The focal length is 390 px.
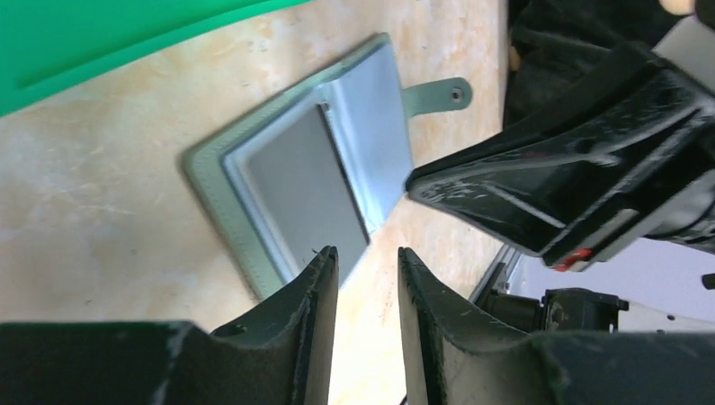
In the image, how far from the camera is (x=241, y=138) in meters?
0.150

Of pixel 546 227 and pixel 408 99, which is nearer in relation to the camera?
pixel 546 227

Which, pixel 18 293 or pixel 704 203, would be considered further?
pixel 704 203

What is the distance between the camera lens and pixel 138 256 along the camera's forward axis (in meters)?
0.124

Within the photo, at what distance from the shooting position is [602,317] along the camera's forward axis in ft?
1.355

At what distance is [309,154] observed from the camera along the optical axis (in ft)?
0.585

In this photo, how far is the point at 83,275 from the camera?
0.366 ft

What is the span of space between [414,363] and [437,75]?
0.902ft

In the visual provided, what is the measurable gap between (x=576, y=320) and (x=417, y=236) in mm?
241

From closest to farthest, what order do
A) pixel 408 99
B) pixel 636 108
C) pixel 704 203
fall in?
pixel 636 108 → pixel 704 203 → pixel 408 99

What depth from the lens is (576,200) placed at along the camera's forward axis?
7.24 inches

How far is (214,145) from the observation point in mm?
145

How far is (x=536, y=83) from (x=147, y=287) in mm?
519

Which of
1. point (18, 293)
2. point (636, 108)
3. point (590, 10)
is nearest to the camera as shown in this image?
point (18, 293)

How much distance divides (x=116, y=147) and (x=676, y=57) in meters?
0.231

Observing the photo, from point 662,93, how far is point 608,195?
4.6cm

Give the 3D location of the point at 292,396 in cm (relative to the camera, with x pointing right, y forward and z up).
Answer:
(-1.1, 6.7, -3.3)

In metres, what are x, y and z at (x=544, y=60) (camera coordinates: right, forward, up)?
(0.241, 0.493, 0.183)

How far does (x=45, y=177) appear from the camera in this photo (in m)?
0.102

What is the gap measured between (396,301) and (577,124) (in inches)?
6.83

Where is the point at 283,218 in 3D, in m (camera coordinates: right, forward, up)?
(-0.031, 0.166, -0.007)

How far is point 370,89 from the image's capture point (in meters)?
0.225

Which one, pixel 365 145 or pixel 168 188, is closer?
pixel 168 188
